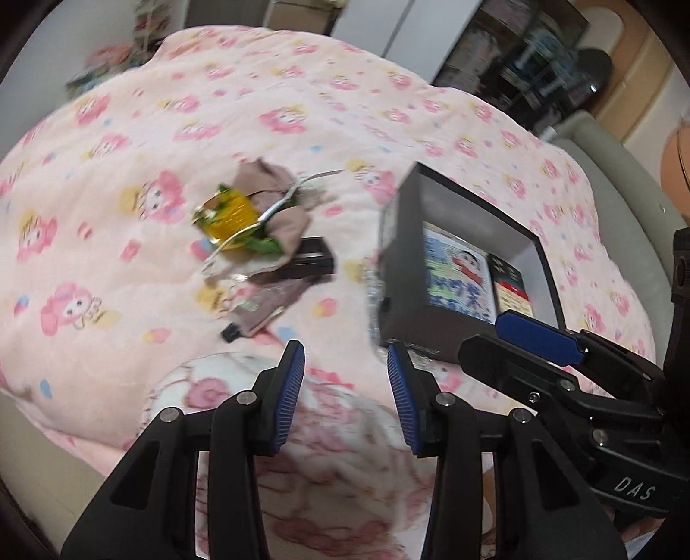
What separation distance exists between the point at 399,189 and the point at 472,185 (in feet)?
1.196

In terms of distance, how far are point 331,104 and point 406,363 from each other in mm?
649

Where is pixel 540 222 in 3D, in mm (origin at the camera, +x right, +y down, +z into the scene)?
(579, -172, 610)

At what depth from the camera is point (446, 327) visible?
245 millimetres

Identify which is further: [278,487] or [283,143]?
[283,143]

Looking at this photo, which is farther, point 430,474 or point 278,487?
point 430,474

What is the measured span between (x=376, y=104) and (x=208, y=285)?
2.305ft

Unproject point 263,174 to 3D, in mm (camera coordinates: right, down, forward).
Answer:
(-103, -137, 311)

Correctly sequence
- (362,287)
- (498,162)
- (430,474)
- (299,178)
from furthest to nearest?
1. (498,162)
2. (299,178)
3. (362,287)
4. (430,474)

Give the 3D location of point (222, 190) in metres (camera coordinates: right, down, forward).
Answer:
(-0.154, -0.115, 0.299)

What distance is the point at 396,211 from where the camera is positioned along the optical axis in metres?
0.359

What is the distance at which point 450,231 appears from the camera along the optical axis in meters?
0.438

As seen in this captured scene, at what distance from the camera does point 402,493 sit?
13.9cm

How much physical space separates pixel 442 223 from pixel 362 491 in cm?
41.2

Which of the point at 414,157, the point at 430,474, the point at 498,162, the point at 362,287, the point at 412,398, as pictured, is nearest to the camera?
the point at 412,398

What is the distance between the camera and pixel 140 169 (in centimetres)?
26.6

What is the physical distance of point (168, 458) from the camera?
47mm

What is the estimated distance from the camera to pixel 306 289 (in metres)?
0.296

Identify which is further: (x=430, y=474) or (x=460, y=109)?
(x=460, y=109)

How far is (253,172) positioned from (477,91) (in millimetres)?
1986

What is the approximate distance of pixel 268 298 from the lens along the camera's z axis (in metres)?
0.262

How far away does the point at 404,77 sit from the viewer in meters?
0.690

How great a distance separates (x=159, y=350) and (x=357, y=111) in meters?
0.682
